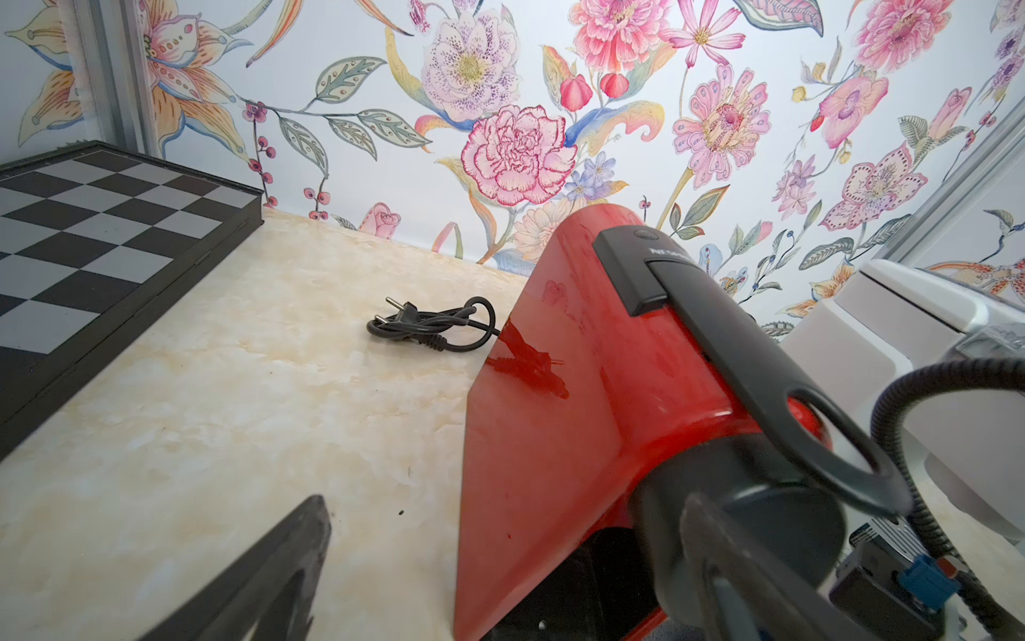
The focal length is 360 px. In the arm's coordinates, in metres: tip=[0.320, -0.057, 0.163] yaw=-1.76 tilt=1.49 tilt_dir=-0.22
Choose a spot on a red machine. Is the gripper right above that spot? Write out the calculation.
Red machine: pixel (582, 389)
Where the gripper would land: below the image
Offset right in the image ≈ 0.036 m
Offset up in the image ≈ 0.062 m
Image right, in the arm's axes = (cos(yaw), sin(yaw)) = (cos(-1.76), sin(-1.76)) = (-0.188, -0.982)
Image up, in the arm's axes = (-sin(yaw), cos(yaw)) = (0.982, -0.188)
Move = offset right · image right + offset up · image up = 0.036 · (-0.188, -0.982) + 0.062 · (0.982, -0.188) = (0.054, -0.047) m
Target = tip + move = (0.320, -0.057) + (0.054, -0.047) = (0.374, -0.104) m
Length of the move = √(0.054² + (-0.047)²) = 0.072 m
Lined up (within 0.02 m)? 0.072 ≥ 0.02, so no
